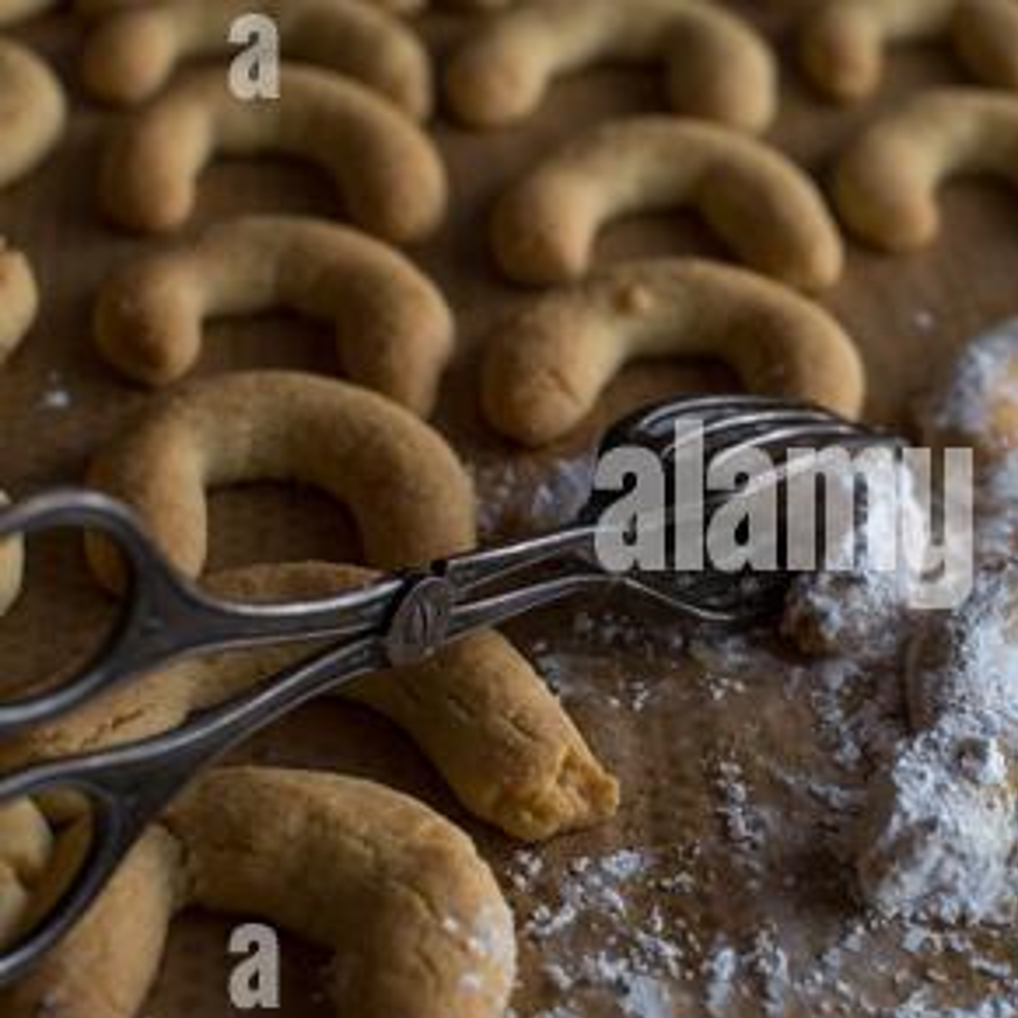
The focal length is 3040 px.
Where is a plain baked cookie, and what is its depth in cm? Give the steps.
Pixel: (288, 449)
Opposite edges: (96, 456), (467, 477)
Size in the image = √((467 − 96)² + (477 − 456)²) = 372 px
Real size ≈ 5.5 cm
Distance = focal length × real size ÷ size in the image = 3040 × 5.5 ÷ 372 = 44.9 cm
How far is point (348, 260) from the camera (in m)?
0.483
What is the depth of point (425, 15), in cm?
54.7
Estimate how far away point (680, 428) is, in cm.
44.8
